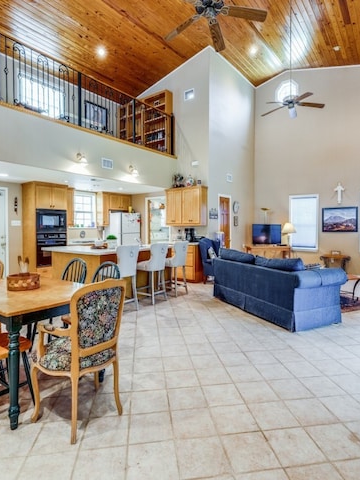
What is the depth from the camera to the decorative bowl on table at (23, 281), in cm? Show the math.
Edge pixels: (6, 282), (40, 281)
Actual span across the view ≈ 28.5 cm
Span in pixels = √((40 - 6)² + (282 - 281)²) = 34 px
Focal length ≈ 290 px
Distance = focal length × actual span / span in pixels = 290 × 28.5 / 34 = 243.1 cm
